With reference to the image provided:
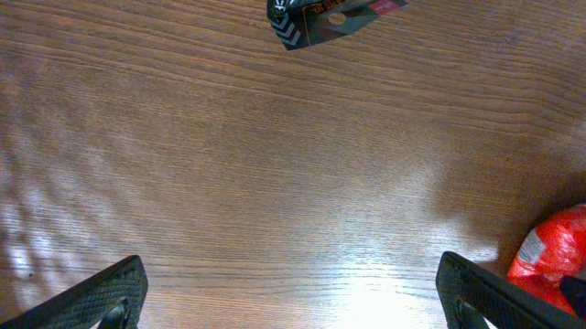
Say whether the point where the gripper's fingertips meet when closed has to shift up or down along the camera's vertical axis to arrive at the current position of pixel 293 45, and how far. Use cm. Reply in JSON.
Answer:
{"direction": "up", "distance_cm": 10.3}

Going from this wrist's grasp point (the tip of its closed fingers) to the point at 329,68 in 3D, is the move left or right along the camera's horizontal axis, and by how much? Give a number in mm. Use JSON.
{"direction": "right", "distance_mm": 25}

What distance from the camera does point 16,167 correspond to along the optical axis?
0.209 m

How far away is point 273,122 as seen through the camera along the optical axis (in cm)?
21.2

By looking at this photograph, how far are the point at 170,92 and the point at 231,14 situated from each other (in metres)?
0.065

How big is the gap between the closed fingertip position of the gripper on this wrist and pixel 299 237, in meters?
0.151

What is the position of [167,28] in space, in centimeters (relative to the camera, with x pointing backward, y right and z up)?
(-18.7, -8.0, 8.7)

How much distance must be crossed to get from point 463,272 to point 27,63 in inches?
10.20

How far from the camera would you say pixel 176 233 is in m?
0.235

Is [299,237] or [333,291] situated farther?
[333,291]

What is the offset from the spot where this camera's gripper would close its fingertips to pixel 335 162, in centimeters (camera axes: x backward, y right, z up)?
(-13.0, 3.2, 3.6)

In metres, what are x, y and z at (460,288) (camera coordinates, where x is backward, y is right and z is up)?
(-0.083, 0.047, -0.035)

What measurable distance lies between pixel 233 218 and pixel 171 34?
13.8 cm

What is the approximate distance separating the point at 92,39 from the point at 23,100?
0.064 meters

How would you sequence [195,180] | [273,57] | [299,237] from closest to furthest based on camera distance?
1. [273,57]
2. [195,180]
3. [299,237]

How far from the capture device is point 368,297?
0.270m

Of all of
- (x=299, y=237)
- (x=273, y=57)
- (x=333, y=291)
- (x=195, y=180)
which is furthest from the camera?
(x=333, y=291)

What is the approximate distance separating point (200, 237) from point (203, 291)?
5.4 centimetres

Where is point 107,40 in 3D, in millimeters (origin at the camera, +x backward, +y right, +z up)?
(-187, -118, 79)

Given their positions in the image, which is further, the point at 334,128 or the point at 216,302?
the point at 216,302

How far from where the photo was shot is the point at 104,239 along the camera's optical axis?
232 mm

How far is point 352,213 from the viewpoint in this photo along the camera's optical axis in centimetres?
24.0

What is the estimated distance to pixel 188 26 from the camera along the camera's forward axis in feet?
0.616

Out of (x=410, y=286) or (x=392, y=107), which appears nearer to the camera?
(x=392, y=107)

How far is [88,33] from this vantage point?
0.606 ft

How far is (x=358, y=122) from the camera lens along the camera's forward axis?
21.6 centimetres

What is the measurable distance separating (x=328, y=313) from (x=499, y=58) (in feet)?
0.821
